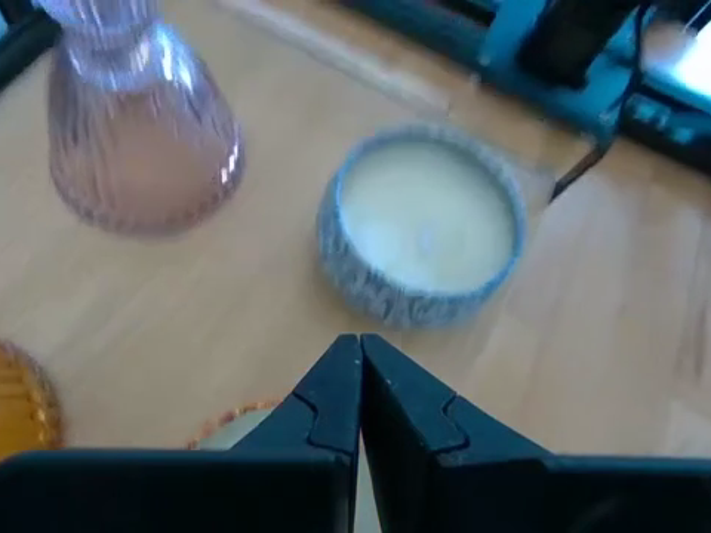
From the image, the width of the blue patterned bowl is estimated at 2 in.
